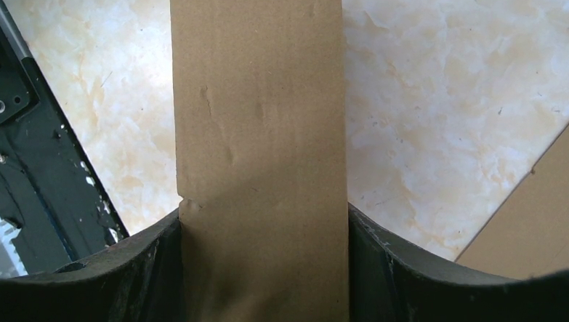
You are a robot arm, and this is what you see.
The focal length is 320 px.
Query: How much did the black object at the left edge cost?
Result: The photo doesn't show its price, so I can't tell.
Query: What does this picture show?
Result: A strip of brown cardboard is held up between two dark gripper fingers above a cream, marble-patterned surface, with a black object at the left and another brown piece at the right.
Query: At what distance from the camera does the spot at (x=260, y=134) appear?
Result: 10.8 cm.
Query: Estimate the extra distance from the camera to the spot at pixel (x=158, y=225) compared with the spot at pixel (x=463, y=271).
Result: 3.3 cm.
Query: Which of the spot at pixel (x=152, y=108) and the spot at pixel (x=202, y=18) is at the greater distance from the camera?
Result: The spot at pixel (x=152, y=108).
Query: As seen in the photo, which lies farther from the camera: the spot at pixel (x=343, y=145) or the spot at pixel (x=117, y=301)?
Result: The spot at pixel (x=343, y=145).
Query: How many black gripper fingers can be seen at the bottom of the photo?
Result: Two
